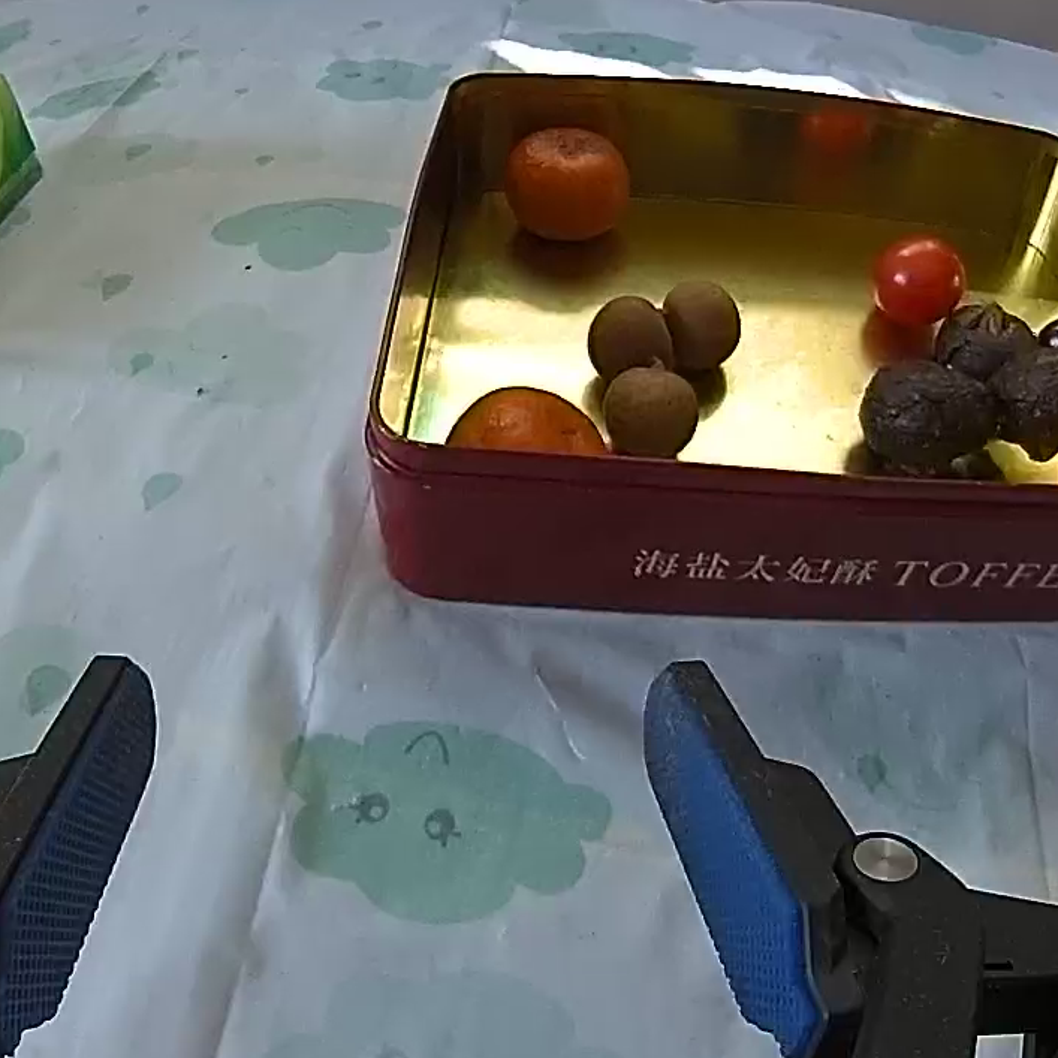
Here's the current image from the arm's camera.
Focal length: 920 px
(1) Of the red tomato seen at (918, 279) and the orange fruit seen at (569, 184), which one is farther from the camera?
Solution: orange fruit
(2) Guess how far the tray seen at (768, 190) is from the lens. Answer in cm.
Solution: 31.3
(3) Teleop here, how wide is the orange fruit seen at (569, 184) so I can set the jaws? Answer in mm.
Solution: 42
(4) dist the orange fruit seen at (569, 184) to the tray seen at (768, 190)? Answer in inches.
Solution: 3.3
